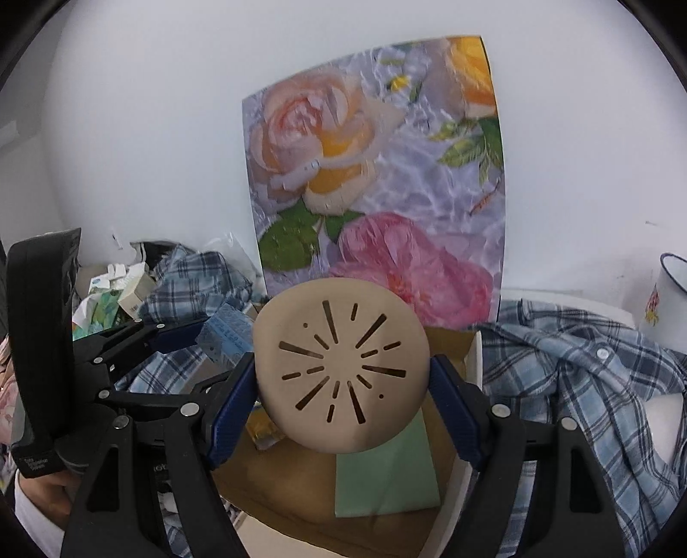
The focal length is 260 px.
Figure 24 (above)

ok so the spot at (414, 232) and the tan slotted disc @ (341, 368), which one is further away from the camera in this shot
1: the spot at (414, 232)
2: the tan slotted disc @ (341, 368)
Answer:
1
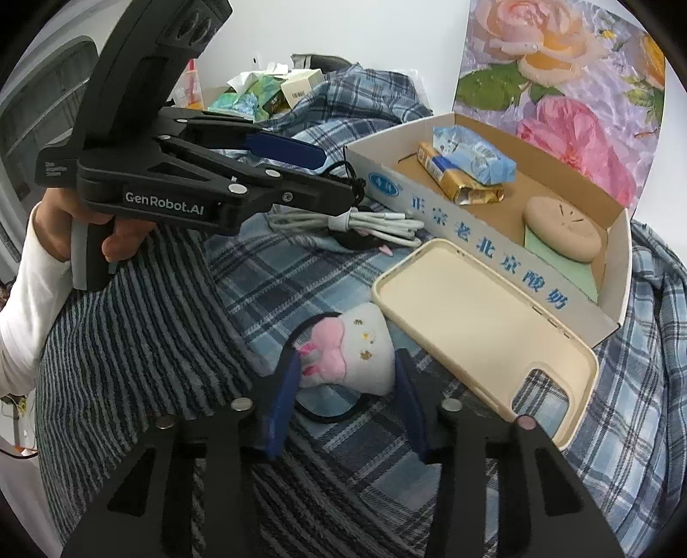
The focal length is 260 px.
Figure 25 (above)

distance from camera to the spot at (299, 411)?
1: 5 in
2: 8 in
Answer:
1
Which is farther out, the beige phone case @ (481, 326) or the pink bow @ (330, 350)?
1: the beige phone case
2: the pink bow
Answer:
1
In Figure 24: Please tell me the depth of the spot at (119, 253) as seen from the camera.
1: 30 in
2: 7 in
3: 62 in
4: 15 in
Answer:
1
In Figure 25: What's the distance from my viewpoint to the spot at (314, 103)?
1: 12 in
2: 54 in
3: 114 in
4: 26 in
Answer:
1
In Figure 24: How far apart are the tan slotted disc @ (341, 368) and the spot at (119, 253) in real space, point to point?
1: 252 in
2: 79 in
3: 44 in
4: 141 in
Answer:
3
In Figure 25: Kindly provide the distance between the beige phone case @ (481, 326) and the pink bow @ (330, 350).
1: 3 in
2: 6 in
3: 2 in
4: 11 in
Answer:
1
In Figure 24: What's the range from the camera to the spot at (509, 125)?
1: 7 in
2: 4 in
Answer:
1
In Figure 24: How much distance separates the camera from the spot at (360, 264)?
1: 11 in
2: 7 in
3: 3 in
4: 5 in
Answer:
1
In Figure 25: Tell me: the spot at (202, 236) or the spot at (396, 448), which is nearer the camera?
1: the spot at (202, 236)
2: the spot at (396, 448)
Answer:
2
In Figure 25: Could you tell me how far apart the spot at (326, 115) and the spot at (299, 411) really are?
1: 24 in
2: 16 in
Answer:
2
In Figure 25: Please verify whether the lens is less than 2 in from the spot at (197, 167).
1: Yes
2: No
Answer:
2
